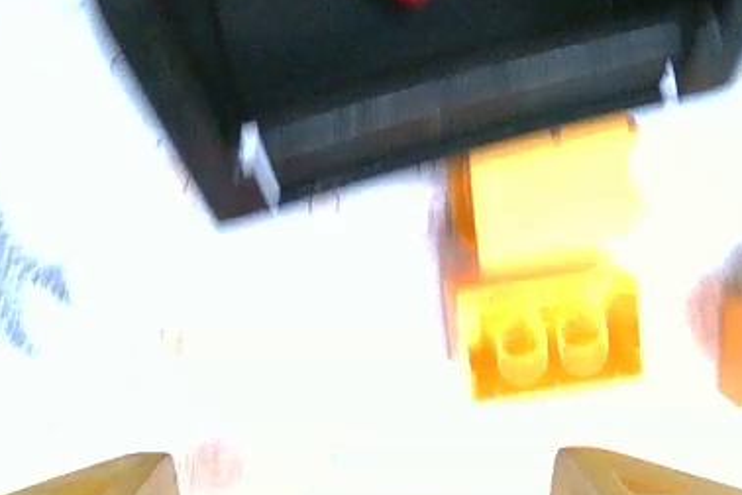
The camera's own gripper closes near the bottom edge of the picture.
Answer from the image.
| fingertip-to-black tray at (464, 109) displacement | Right: 0.021 m, then up: 0.020 m, then forward: 0.083 m |
